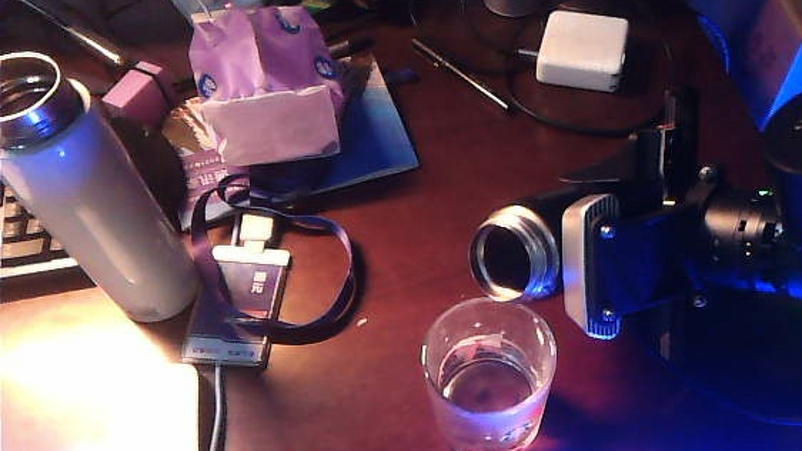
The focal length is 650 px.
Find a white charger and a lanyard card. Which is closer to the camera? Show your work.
White charger: at (582, 47), depth ~ 61.1 cm
Lanyard card: at (243, 290), depth ~ 50.9 cm
Compare the depths: 50.9 < 61.1
Closer: lanyard card
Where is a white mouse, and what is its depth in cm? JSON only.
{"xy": [154, 447], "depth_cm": 44.1}
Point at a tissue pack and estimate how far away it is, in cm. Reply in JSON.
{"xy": [264, 76], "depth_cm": 50.6}
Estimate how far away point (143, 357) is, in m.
0.487
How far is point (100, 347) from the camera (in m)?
0.492
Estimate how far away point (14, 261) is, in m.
0.508
